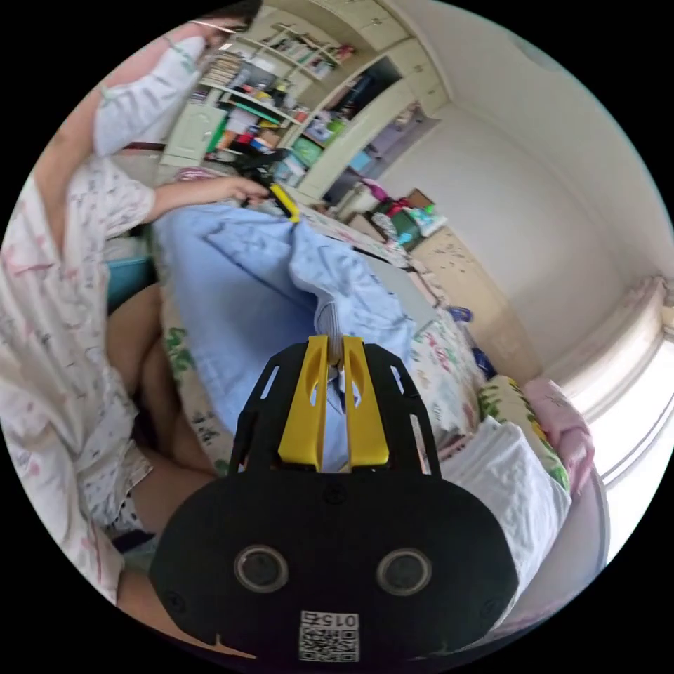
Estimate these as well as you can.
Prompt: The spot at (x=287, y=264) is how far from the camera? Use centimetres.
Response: Estimated at 47.2 cm.

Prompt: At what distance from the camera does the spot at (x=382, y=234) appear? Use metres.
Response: It's roughly 2.193 m from the lens.

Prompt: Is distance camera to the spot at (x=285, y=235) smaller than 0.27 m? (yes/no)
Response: no

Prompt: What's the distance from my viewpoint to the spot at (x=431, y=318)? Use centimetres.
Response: 134.0 cm, roughly.

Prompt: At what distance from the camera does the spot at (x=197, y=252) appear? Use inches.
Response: Somewhere near 12.7 in.

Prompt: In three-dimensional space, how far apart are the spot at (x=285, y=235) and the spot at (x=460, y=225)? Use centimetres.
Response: 276.0 cm

